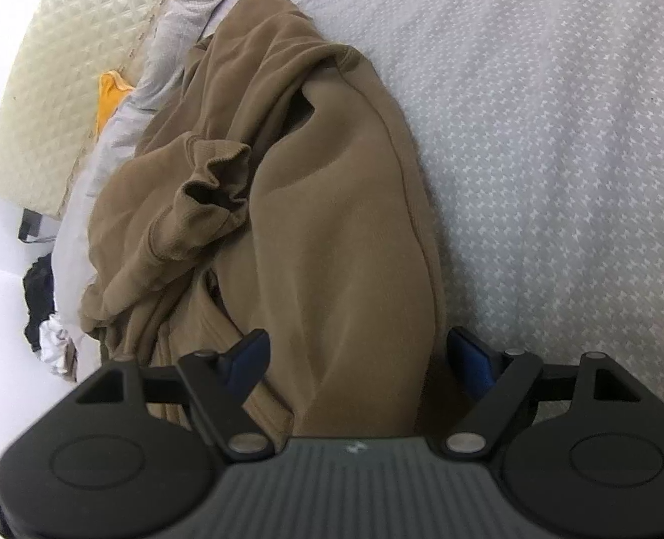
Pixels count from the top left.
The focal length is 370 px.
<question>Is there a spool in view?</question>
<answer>No</answer>
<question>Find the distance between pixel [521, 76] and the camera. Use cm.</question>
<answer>15.3 centimetres</answer>
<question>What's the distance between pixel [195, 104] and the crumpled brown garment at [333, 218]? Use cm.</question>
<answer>29.5 centimetres</answer>
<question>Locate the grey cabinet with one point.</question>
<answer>No grey cabinet in view, so I can't say.</answer>
